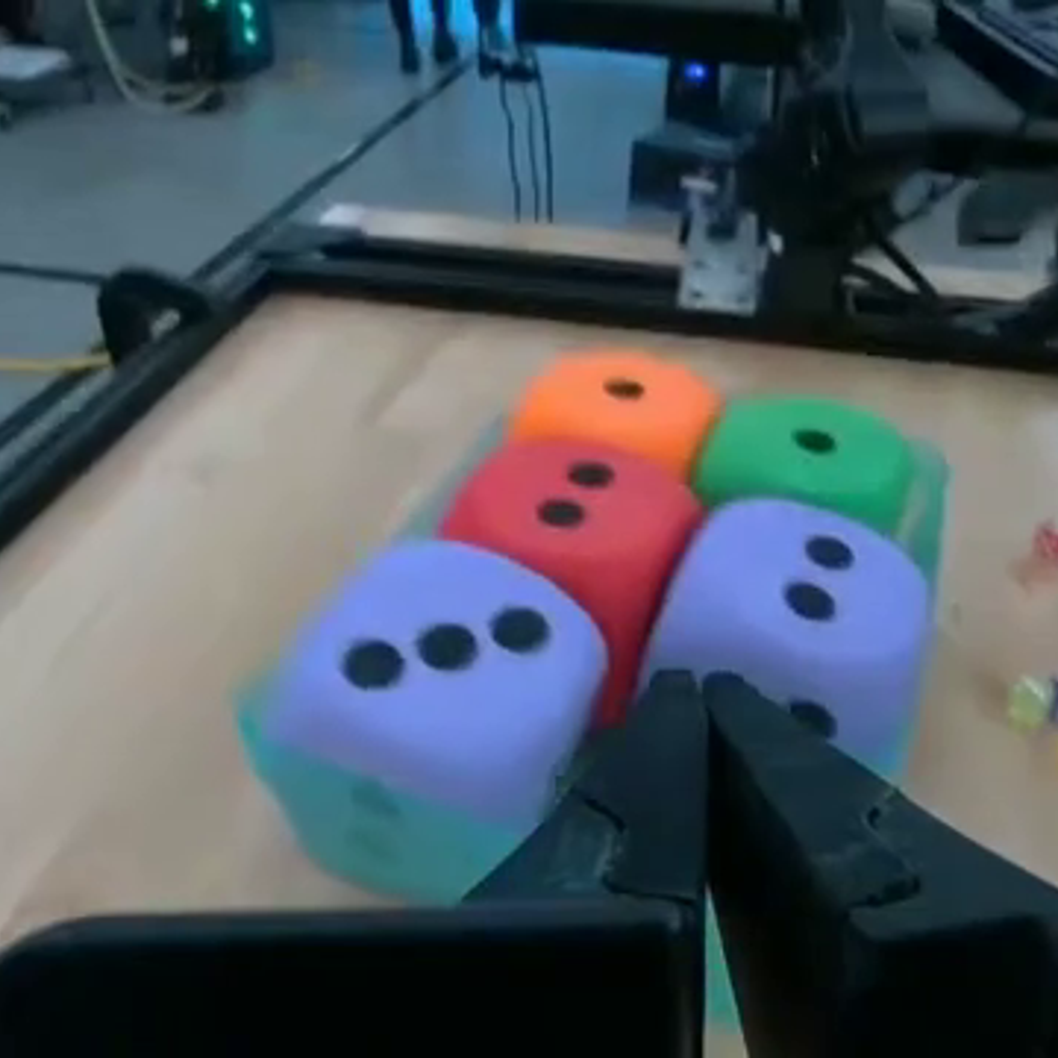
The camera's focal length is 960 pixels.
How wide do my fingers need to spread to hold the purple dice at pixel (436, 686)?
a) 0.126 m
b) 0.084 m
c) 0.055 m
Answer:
b
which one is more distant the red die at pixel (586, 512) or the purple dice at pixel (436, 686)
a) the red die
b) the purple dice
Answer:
a
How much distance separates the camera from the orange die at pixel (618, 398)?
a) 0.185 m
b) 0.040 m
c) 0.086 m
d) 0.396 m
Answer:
d
